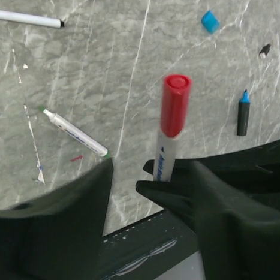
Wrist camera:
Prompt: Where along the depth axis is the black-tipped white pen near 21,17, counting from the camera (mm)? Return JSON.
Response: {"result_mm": 266}

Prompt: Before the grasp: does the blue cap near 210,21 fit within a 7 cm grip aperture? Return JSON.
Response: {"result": true}

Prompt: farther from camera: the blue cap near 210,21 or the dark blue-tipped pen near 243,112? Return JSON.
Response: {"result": "dark blue-tipped pen"}

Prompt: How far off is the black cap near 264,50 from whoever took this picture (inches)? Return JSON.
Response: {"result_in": 20.8}

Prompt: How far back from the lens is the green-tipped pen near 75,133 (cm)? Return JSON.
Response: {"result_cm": 31.5}

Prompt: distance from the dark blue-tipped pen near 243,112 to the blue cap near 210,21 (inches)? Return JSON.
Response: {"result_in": 7.7}

